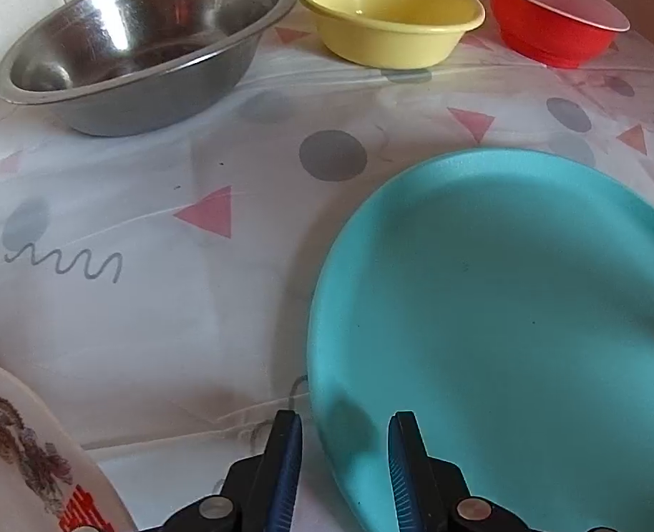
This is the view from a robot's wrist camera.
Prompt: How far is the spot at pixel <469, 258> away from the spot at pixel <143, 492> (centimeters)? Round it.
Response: 15 centimeters

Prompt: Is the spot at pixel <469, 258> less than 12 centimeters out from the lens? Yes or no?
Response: No

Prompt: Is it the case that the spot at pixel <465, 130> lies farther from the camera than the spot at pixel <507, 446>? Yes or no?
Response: Yes

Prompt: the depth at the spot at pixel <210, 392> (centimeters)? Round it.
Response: 14 centimeters

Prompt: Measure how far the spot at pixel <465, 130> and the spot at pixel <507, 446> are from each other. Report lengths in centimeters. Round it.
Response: 16 centimeters

